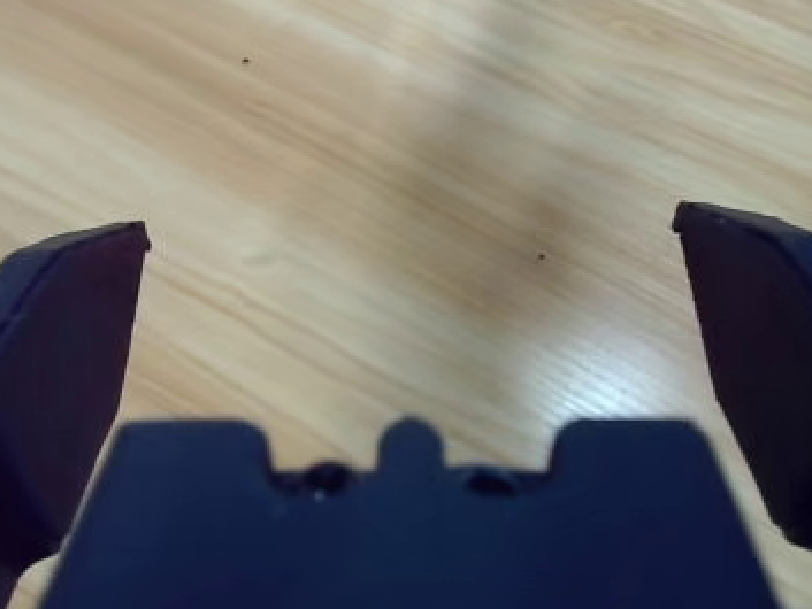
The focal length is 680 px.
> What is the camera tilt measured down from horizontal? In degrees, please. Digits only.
81
